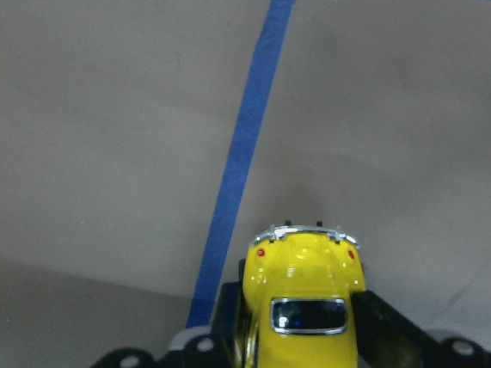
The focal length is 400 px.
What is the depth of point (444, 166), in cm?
17.2
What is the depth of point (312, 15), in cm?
15.4
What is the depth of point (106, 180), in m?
0.167
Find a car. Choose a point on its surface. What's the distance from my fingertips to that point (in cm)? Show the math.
Where the fingertips would meet: pixel (299, 305), depth ~ 16.0 cm
Car: pixel (303, 272), depth ~ 14.1 cm
Ahead = object depth - fingertip depth = 14.1 - 16.0 = -1.9 cm
Right of the fingertips ~ 0.0 cm
Down from the fingertips ~ -1.8 cm
Total distance = sqrt(ahead**2 + right**2 + down**2) = sqrt((-1.9)**2 + 0.0**2 + (-1.8)**2) = 2.6 cm
